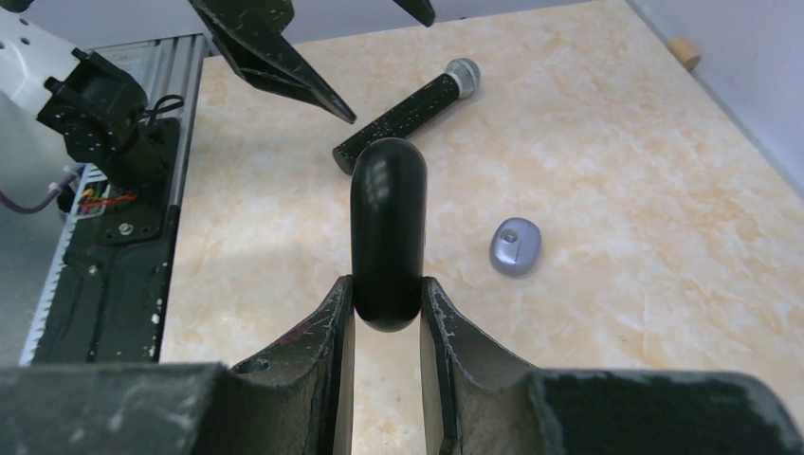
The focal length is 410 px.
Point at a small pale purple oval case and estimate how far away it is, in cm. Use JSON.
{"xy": [515, 248], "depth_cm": 40.9}
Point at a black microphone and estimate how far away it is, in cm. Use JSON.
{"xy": [453, 85], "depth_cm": 53.1}
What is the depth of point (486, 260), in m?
0.434
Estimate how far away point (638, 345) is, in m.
0.379
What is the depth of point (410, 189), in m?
0.123
